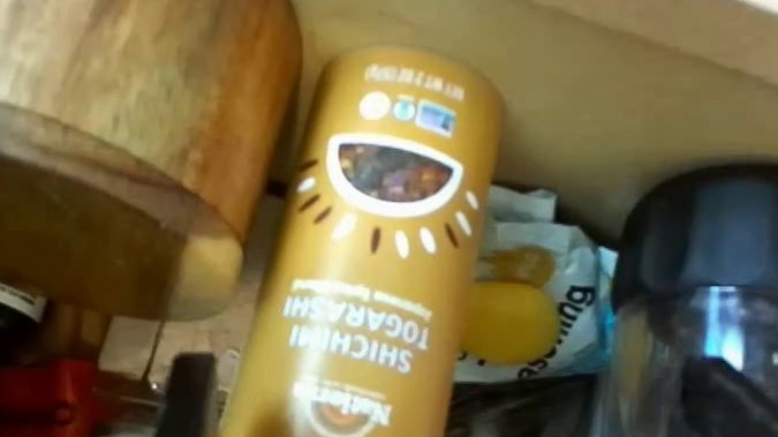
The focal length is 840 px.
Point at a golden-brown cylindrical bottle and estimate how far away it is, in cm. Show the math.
Position in the image: (367, 280)
Opposite edges: (267, 274), (468, 318)
Apparent size = √((468 − 267)² + (318 − 274)²) = 206 px
Real size ≈ 4.7 cm
Depth = focal length × real size ÷ apparent size = 840 × 4.7 ÷ 206 = 19.2 cm
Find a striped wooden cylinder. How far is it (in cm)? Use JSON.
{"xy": [67, 72], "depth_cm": 15.6}
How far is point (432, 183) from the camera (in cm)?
19.0
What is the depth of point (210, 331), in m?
0.271
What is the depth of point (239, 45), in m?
0.177
